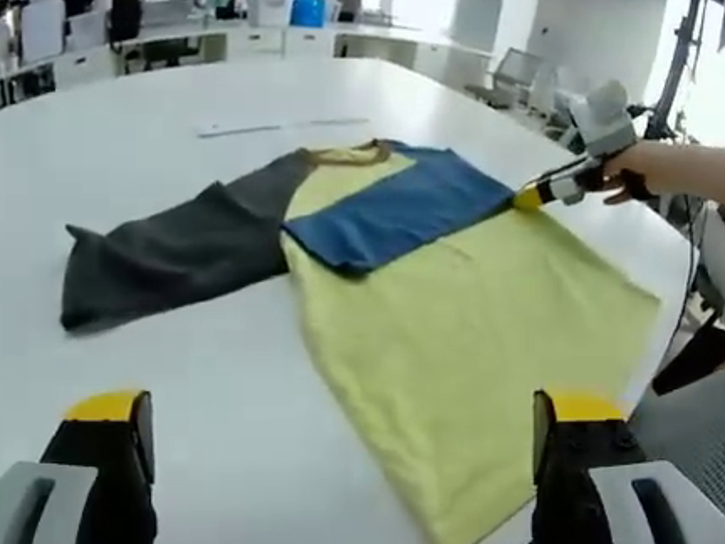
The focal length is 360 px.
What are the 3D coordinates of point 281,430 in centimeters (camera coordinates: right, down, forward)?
(-4.5, 9.1, 18.5)

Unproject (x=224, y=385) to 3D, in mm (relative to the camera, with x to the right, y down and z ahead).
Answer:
(-84, 71, 199)

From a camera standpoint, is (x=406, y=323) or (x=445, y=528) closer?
(x=445, y=528)

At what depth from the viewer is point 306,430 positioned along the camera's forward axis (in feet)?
0.620

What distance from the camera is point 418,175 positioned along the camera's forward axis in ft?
1.433

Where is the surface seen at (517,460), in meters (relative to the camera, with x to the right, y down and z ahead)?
(0.099, 0.120, 0.187)

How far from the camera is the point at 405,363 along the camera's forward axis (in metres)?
0.234

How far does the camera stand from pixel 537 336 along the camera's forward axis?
267mm

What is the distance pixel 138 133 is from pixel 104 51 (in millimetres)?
1829

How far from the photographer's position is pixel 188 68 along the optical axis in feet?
2.609

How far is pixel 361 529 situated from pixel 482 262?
255mm

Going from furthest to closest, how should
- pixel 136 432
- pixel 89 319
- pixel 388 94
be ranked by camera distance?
pixel 388 94, pixel 89 319, pixel 136 432

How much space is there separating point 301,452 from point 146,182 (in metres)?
0.339

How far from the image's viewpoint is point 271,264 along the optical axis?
0.277 m

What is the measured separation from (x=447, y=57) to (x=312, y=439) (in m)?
3.468

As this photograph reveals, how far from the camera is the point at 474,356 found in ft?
0.807

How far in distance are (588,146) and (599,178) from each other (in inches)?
1.61

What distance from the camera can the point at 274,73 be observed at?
788 mm

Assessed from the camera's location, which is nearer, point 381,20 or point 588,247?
point 588,247

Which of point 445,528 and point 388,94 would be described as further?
point 388,94

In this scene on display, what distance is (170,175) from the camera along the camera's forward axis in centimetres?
36.4

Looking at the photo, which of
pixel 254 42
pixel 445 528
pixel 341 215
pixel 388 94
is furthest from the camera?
pixel 254 42

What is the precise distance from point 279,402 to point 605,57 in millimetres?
5155
